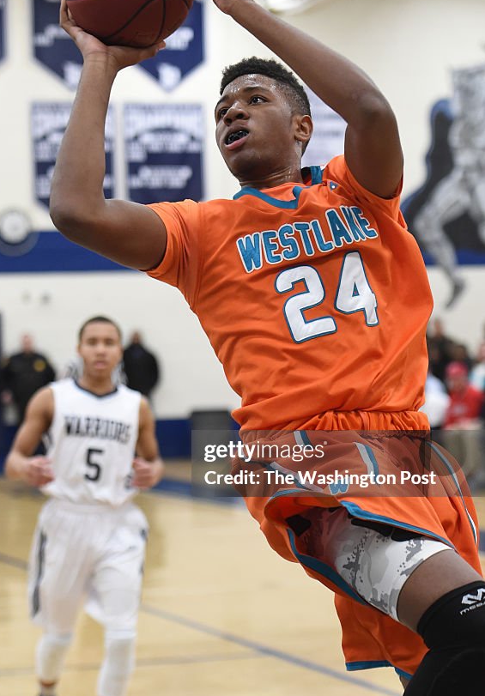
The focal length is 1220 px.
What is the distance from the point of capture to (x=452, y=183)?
57.0 feet

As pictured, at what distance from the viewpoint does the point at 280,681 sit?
5.65m

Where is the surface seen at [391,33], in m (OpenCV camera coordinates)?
(2.09, -4.39, 17.01)

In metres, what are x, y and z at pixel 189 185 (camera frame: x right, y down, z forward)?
(-0.74, -2.26, 16.99)

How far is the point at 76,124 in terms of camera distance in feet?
8.14

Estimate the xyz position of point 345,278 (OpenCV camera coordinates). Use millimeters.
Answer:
(226, -152, 2679)

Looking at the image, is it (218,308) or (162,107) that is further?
(162,107)

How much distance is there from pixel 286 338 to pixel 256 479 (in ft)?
1.05

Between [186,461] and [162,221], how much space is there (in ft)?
47.6

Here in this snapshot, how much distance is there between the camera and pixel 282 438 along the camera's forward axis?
2617 mm

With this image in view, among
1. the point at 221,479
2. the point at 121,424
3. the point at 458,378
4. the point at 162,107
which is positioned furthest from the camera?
the point at 162,107

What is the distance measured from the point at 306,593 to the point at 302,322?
5449 millimetres

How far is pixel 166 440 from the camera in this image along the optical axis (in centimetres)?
1721

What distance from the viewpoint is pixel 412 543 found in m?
2.41

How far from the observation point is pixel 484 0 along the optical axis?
17265mm

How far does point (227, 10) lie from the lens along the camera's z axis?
2.55m

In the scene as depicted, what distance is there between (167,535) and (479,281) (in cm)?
849

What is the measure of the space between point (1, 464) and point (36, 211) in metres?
3.46

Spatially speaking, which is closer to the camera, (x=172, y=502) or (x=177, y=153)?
(x=172, y=502)

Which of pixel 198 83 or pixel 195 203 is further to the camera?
pixel 198 83

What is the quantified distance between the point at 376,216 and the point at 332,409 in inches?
18.5

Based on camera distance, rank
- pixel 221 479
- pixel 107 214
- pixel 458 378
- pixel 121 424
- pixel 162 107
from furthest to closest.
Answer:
pixel 162 107 > pixel 458 378 > pixel 121 424 > pixel 221 479 > pixel 107 214

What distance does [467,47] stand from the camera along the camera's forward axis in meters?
17.4
